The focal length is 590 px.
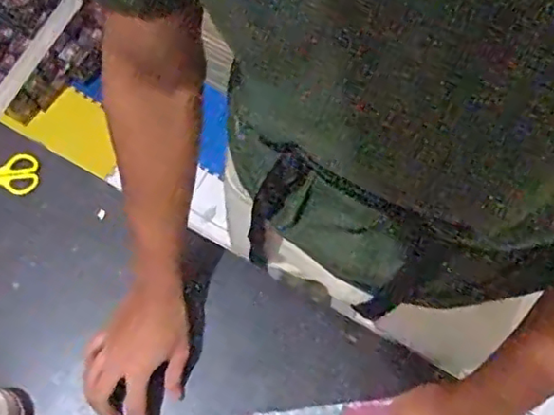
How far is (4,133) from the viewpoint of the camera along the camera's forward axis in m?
0.741

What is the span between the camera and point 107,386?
0.615 m

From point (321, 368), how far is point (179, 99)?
0.365 metres

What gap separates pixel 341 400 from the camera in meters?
0.675

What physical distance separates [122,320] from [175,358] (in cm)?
7.0

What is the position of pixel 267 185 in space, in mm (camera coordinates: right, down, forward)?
(-11, -19, 494)

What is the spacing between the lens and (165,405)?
25.86 inches

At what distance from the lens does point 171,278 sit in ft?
2.003

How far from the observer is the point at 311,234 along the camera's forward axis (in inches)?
20.17

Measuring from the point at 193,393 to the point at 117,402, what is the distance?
9.2 centimetres

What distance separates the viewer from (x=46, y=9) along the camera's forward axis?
1.419 meters

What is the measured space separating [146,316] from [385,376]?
0.272m

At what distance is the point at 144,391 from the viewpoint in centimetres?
61.9

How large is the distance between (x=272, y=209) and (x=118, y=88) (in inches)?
6.53

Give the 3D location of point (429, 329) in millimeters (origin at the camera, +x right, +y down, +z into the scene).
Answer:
(160, 131, 669)

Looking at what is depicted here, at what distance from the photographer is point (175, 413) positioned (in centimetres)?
65.8

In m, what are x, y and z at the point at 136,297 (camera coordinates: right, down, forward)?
(-0.154, 0.096, 0.625)
